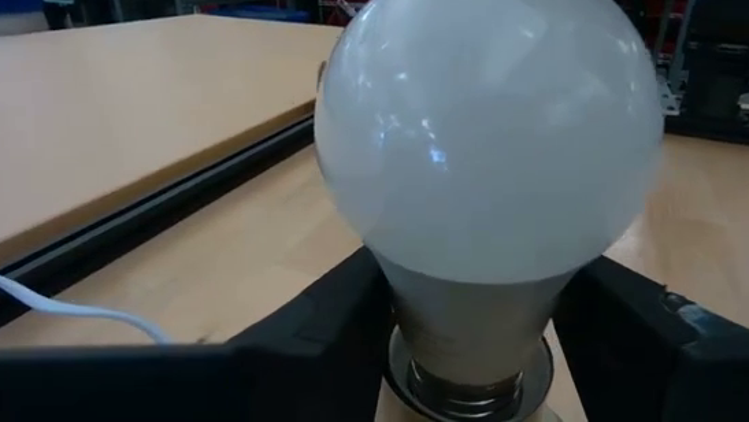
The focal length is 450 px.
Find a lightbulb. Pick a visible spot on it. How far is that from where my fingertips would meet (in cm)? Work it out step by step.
Where the fingertips would meet: at (470, 257), depth ~ 11.0 cm
Lightbulb: at (489, 121), depth ~ 5.6 cm
Ahead = object depth - fingertip depth = 5.6 - 11.0 = -5.4 cm
Right of the fingertips ~ -0.2 cm
Down from the fingertips ~ -2.6 cm
Distance = sqrt(ahead**2 + right**2 + down**2) = sqrt((-5.4)**2 + (-0.2)**2 + (-2.6)**2) = 6.0 cm
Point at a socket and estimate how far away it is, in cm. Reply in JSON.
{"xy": [466, 388], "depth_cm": 9.5}
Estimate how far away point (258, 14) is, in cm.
315.7
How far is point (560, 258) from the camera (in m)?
0.062
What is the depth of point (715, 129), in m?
0.459
